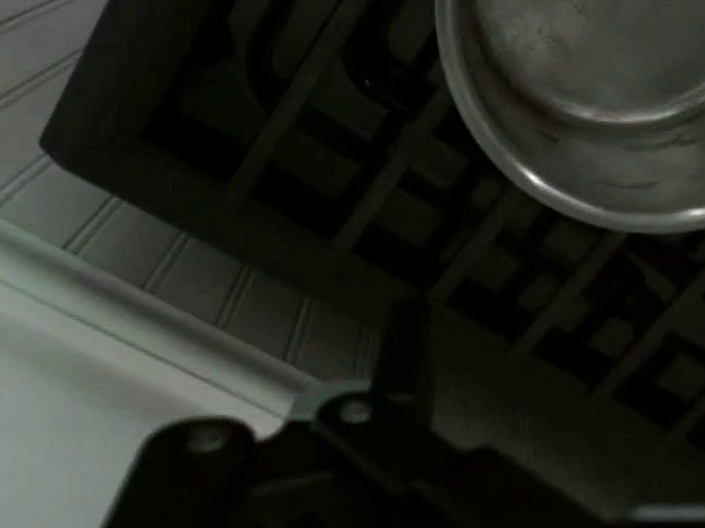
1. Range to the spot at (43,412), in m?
About 0.442 m.
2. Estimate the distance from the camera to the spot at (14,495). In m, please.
About 0.416 m.
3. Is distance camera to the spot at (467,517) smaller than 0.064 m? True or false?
False.
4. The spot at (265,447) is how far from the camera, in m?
About 0.118 m.
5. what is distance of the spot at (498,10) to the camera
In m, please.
About 0.319 m.
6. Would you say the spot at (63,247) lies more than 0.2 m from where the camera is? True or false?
True.
